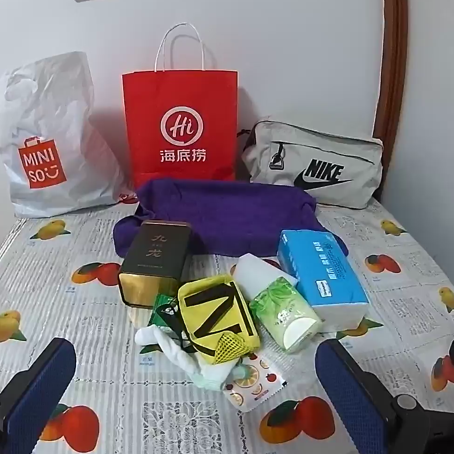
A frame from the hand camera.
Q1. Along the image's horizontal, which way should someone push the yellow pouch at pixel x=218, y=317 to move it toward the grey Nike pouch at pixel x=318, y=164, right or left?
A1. Right.

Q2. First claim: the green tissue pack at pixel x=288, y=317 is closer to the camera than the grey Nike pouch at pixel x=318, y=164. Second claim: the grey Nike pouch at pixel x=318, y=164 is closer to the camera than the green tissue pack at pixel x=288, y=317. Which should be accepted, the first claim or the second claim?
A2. The first claim.

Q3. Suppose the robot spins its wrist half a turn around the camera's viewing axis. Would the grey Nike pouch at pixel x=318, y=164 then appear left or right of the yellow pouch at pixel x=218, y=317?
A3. Left.

